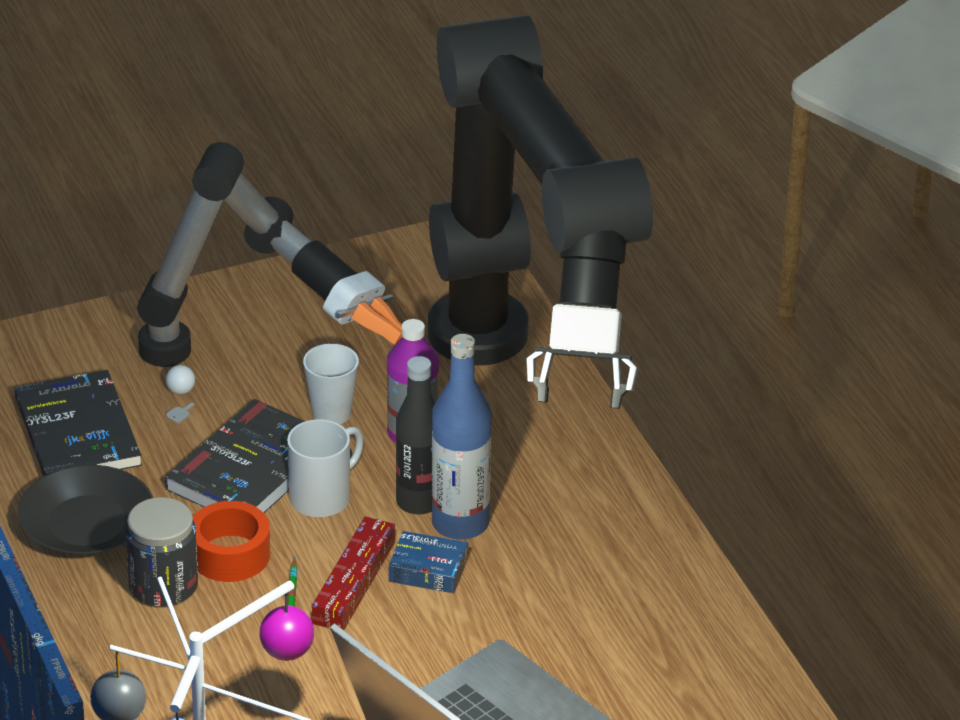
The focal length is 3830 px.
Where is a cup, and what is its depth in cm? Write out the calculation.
Pixel: (331, 381)
Endpoints: (322, 419), (333, 344)
Size in the image = √((333 - 322)² + (419 - 344)²) = 76 px
Actual size ≈ 10.2 cm
Depth = focal length × actual size / size in the image = 3830 × 10.2 / 76 = 514.0 cm
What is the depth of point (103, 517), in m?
5.035
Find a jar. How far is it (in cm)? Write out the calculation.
Pixel: (161, 551)
Endpoints: (159, 498), (164, 605)
Size in the image = √((164 - 159)² + (605 - 498)²) = 107 px
Actual size ≈ 13.7 cm
Depth = focal length × actual size / size in the image = 3830 × 13.7 / 107 = 490.4 cm
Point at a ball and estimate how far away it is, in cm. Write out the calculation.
Pixel: (118, 696)
Endpoints: (90, 694), (145, 694)
Size in the image = 145 - 90 = 55 px
Actual size ≈ 6.5 cm
Depth = focal length × actual size / size in the image = 3830 × 6.5 / 55 = 452.6 cm
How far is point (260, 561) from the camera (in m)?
4.951
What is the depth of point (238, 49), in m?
7.048
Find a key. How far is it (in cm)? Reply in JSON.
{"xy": [179, 413], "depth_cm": 520.6}
